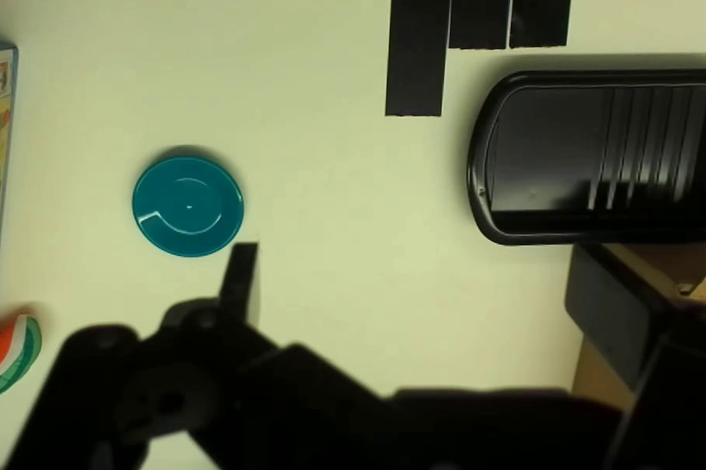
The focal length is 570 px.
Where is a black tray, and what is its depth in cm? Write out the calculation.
Position in the image: (615, 154)
Edges: (615, 71), (618, 240)
Span in pixels = √((618 - 615)² + (240 - 71)²) = 169 px
True span ≈ 14.8 cm
Depth = focal length · true span / span in pixels = 570 · 14.8 / 169 = 49.9 cm
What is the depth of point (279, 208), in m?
0.527
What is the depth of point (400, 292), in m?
0.557
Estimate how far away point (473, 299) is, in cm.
56.1
